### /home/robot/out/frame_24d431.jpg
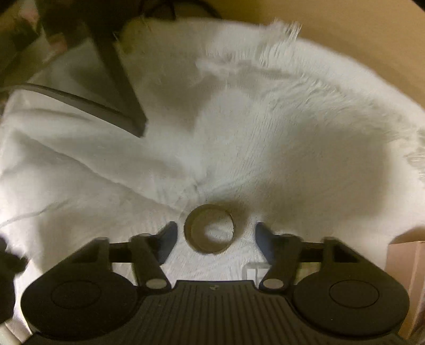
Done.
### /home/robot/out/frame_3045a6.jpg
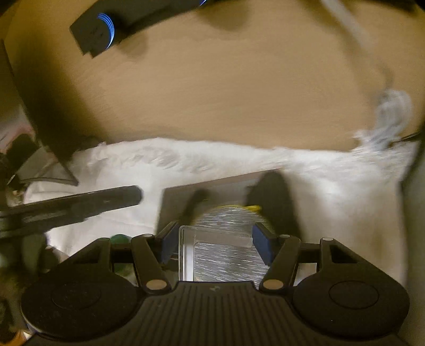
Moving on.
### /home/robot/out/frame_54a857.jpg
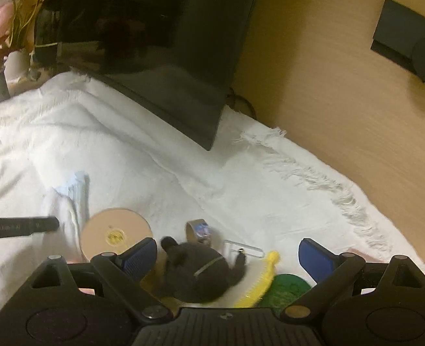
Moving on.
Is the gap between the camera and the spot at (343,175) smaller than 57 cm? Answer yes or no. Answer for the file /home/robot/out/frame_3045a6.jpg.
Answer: Yes
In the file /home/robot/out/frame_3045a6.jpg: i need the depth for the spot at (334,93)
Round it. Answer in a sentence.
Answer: The distance between the camera and the spot at (334,93) comes out to 21 cm.
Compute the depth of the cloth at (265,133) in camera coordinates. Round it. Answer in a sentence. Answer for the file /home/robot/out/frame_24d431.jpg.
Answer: The camera sees the cloth at (265,133) at a depth of 13 cm.
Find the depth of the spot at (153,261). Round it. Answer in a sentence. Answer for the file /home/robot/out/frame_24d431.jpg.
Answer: Seen from the camera, the spot at (153,261) lies at a depth of 7 cm.
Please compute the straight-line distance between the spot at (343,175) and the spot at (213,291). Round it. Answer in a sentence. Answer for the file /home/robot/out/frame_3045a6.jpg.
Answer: Measured point to point, the spot at (343,175) and the spot at (213,291) are 29 cm apart.
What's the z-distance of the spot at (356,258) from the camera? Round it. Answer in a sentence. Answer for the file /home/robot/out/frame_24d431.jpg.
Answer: In camera coordinates, the spot at (356,258) has a depth of 6 cm.
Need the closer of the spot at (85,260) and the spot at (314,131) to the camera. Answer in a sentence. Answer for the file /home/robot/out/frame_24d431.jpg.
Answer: The nearer to the camera, of the spot at (85,260) and the spot at (314,131), is the spot at (85,260).
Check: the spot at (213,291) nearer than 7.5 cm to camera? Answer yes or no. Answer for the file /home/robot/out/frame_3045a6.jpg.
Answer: Yes
